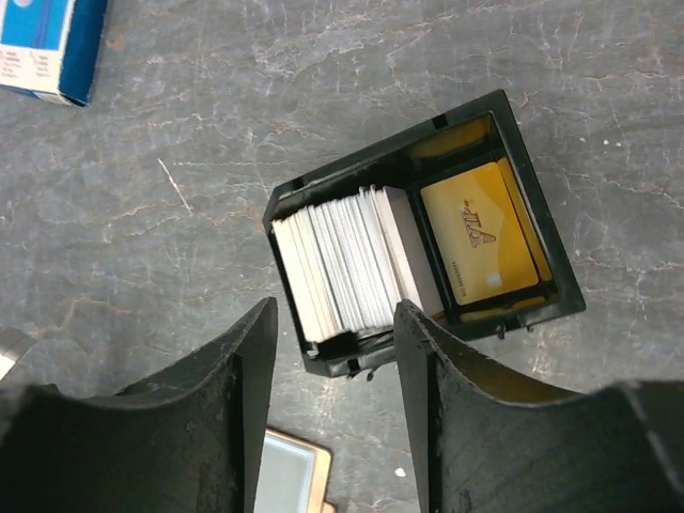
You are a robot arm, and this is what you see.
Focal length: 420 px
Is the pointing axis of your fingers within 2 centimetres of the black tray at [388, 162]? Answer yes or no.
No.
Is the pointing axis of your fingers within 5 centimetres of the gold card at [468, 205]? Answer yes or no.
No.
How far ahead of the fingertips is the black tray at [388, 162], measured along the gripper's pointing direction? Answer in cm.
About 11.9 centimetres.
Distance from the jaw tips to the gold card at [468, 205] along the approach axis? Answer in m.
About 0.127 metres.
